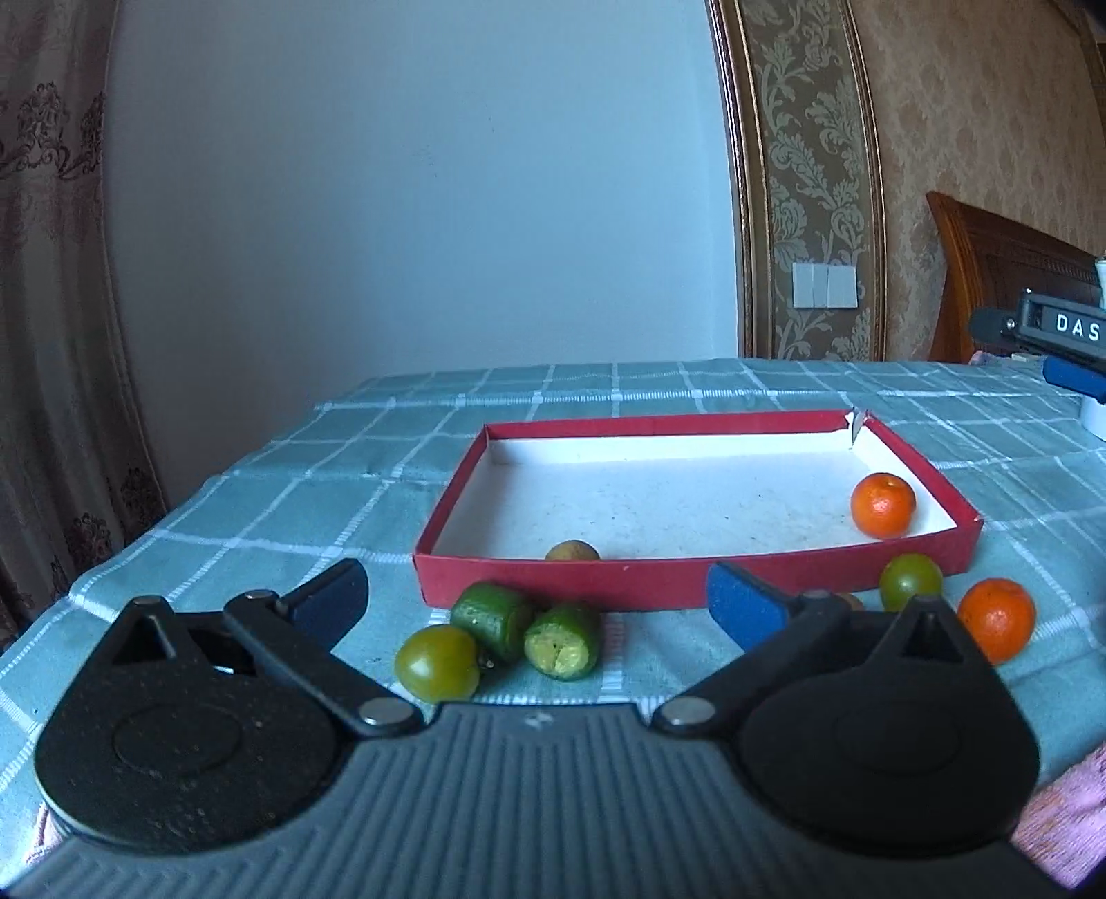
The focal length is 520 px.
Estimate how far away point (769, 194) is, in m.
0.794
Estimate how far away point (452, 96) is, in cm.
74.6
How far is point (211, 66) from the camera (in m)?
0.640
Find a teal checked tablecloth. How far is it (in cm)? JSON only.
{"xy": [277, 498], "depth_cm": 37.5}
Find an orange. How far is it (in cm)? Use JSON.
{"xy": [881, 505], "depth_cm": 24.5}
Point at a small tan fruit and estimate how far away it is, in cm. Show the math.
Location: (573, 552)
Edge pixels: (549, 550), (595, 550)
Apparent span = 595 - 549 = 46 px
Real span ≈ 2.2 cm
Depth = focal length · real span / apparent span = 520 · 2.2 / 46 = 24.9 cm
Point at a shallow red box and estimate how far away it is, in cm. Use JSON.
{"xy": [691, 584], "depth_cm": 21.8}
